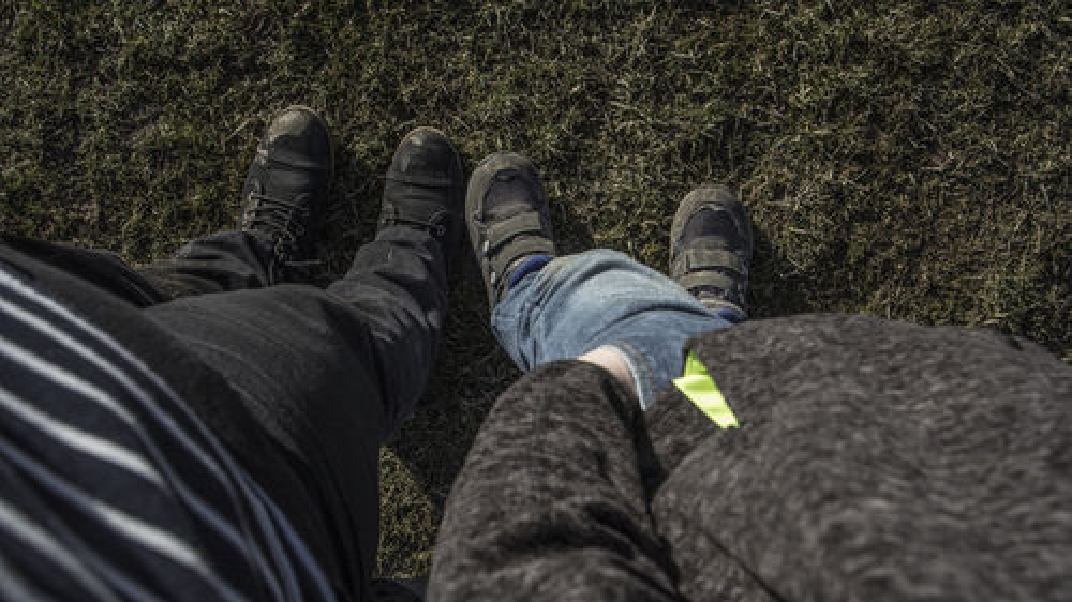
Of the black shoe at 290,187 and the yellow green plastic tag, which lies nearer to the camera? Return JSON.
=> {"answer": "yellow green plastic tag"}
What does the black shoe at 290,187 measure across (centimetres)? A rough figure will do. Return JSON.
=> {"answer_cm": 10}
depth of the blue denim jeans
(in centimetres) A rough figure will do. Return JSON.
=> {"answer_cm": 74}
